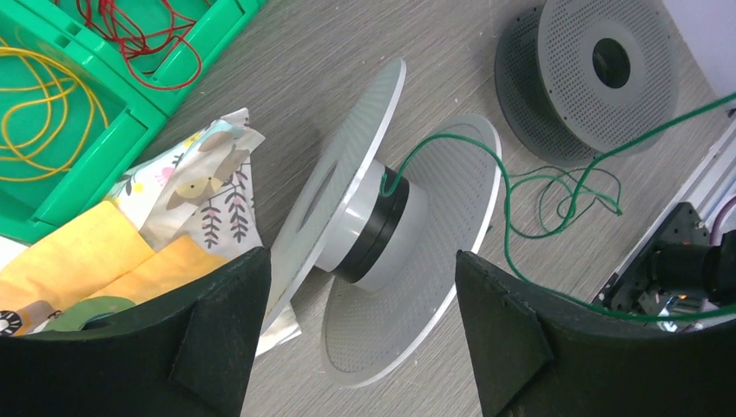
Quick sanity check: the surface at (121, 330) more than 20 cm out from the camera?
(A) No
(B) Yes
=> A
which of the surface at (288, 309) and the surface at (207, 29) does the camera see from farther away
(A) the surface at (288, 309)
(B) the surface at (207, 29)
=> A
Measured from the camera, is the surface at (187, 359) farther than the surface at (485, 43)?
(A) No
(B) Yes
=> A
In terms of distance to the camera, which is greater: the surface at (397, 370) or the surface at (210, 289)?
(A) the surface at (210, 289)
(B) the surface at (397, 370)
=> B
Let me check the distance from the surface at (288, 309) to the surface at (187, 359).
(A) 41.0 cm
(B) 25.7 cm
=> B
